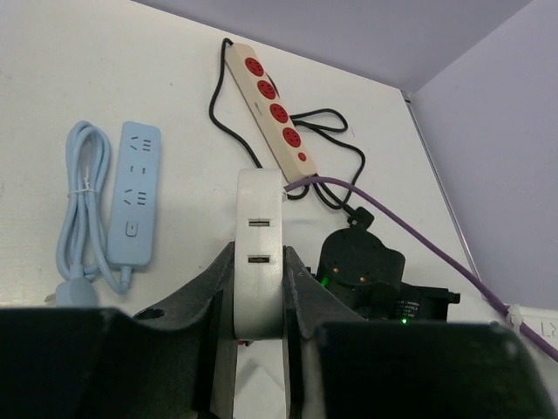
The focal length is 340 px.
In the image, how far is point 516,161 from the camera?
28.43 inches

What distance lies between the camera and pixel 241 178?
0.403ft

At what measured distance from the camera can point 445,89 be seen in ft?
2.780

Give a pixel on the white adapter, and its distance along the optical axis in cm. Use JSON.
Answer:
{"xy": [259, 219], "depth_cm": 11.7}

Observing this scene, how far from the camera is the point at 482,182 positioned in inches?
30.71

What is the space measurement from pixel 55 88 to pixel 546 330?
0.546 meters

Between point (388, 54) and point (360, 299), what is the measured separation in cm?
64.1

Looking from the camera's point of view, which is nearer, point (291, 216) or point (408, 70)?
point (291, 216)

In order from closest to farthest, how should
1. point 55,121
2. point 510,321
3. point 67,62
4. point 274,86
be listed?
point 510,321, point 55,121, point 67,62, point 274,86

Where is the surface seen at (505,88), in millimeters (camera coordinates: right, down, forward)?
(497, -268, 736)

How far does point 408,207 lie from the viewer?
689mm

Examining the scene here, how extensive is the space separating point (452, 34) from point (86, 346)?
88.6 centimetres

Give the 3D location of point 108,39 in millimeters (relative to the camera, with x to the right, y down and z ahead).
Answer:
(-230, -233, 458)

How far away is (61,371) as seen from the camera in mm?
31

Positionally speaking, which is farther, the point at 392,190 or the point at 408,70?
the point at 408,70

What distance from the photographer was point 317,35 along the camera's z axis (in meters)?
0.647

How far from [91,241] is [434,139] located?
828 mm

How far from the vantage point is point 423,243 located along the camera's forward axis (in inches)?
26.29
